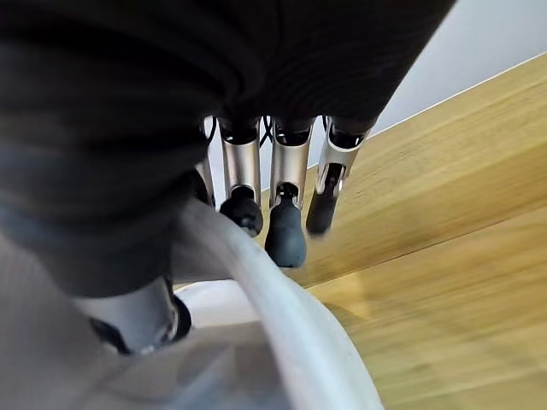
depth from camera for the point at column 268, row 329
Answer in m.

It's roughly 0.09 meters from the lens.

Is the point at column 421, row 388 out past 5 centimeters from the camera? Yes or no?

yes

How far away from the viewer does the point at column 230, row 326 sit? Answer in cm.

Close to 13 centimeters.

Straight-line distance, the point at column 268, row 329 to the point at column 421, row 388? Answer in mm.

It's about 61 millimeters.

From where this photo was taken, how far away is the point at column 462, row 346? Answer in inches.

Maybe 4 inches.

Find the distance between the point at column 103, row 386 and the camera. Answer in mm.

99 millimeters.

